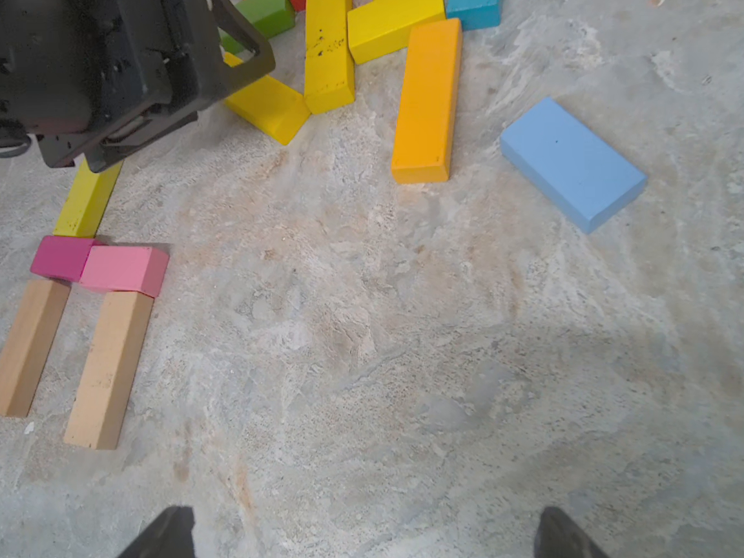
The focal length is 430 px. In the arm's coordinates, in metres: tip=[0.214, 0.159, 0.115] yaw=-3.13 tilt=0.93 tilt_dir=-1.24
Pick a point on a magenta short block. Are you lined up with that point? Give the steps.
Magenta short block: at (63, 258)
Spot straight below the gripper: (457, 501)
Gap right in the image ~ -0.273 m
Gap up in the image ~ 0.143 m
Image right, in the arm's axes = (cos(yaw), sin(yaw)) = (cos(-3.13), sin(-3.13)) = (-1.000, -0.012)
Image up, in the arm's axes = (-sin(yaw), cos(yaw)) = (0.012, -1.000)
Move = gap right * image right + gap up * image up = -0.273 * (-1.000, -0.012) + 0.143 * (0.012, -1.000) = (0.275, -0.140) m
Goal = tip + move = (0.214, 0.159) + (0.275, -0.140) = (0.489, 0.019) m
Distance to move = sqrt(0.275**2 + (-0.140)**2) = 0.309 m
Lined up (within 0.02 m)? 0.309 >= 0.02, so no
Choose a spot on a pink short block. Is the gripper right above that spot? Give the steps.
Pink short block: at (123, 268)
Spot straight below the gripper: (457, 501)
Gap right in the image ~ -0.209 m
Gap up in the image ~ 0.124 m
Image right, in the arm's axes = (cos(yaw), sin(yaw)) = (cos(-3.13), sin(-3.13)) = (-1.000, -0.012)
Image up, in the arm's axes = (-sin(yaw), cos(yaw)) = (0.012, -1.000)
Move = gap right * image right + gap up * image up = -0.209 * (-1.000, -0.012) + 0.124 * (0.012, -1.000) = (0.210, -0.121) m
Goal = tip + move = (0.214, 0.159) + (0.210, -0.121) = (0.424, 0.038) m
Distance to move = sqrt(0.210**2 + (-0.121)**2) = 0.242 m
Lined up (within 0.02 m)? 0.242 >= 0.02, so no
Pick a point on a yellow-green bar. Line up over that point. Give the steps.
Yellow-green bar: at (89, 197)
Spot straight below the gripper: (457, 501)
Gap right in the image ~ -0.261 m
Gap up in the image ~ 0.187 m
Image right, in the arm's axes = (cos(yaw), sin(yaw)) = (cos(-3.13), sin(-3.13)) = (-1.000, -0.012)
Image up, in the arm's axes = (-sin(yaw), cos(yaw)) = (0.012, -1.000)
Move = gap right * image right + gap up * image up = -0.261 * (-1.000, -0.012) + 0.187 * (0.012, -1.000) = (0.263, -0.184) m
Goal = tip + move = (0.214, 0.159) + (0.263, -0.184) = (0.477, -0.025) m
Distance to move = sqrt(0.263**2 + (-0.184)**2) = 0.321 m
Lined up before moving (within 0.02 m)? 0.321 >= 0.02, so no
